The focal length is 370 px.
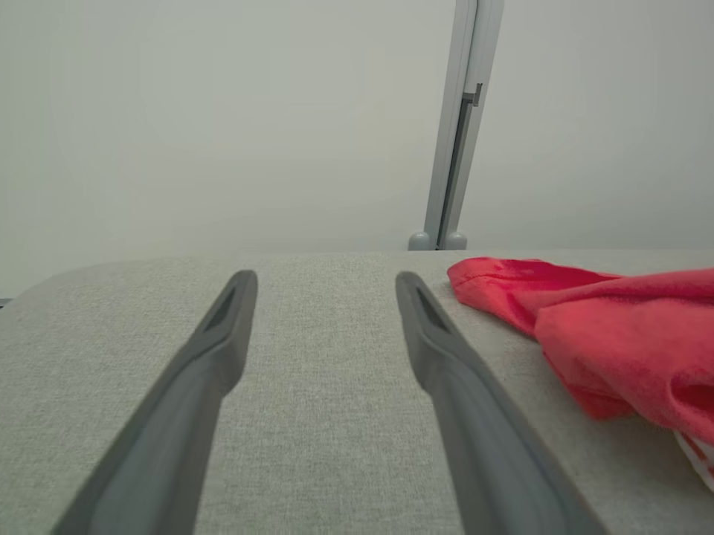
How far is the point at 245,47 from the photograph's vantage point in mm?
533

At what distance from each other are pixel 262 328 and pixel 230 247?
1.589ft

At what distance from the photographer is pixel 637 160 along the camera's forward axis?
2.143ft

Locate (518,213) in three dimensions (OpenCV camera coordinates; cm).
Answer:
(30.7, -10.4, 70.5)

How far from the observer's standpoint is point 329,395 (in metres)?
0.228

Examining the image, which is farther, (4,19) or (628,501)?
(4,19)

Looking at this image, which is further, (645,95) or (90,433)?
(645,95)

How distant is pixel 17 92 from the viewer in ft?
1.798

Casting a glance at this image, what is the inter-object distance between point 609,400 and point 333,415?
0.504 ft

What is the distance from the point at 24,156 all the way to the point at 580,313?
865mm

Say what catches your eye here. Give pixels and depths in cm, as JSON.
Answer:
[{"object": "garment", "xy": [672, 349], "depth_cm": 15.5}, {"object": "grey post", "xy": [457, 149], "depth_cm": 64.6}]

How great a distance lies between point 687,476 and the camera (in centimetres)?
18.8

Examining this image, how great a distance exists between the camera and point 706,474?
0.612ft

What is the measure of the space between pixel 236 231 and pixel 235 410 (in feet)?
1.764

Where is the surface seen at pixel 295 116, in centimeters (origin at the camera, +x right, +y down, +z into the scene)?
(-10.3, -25.3, 59.2)

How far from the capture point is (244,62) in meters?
0.546

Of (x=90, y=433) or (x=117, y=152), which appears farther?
(x=117, y=152)

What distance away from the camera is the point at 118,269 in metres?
0.377
